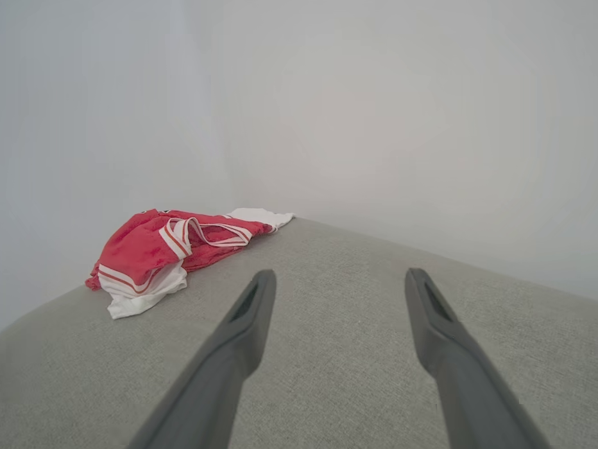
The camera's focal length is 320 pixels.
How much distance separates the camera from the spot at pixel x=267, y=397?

Approximately 26.3 centimeters.

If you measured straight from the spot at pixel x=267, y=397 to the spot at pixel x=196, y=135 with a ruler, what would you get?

Approximately 83.2 centimeters.

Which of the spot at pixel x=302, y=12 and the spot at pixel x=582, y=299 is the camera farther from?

The spot at pixel x=302, y=12.

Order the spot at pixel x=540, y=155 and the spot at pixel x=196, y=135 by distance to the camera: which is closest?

The spot at pixel x=540, y=155.

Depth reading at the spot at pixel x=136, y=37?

Approximately 78.0 centimeters.

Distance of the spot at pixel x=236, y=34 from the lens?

Approximately 72.0 centimeters.

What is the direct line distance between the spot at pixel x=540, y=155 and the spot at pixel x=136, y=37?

Approximately 87.7 centimeters.

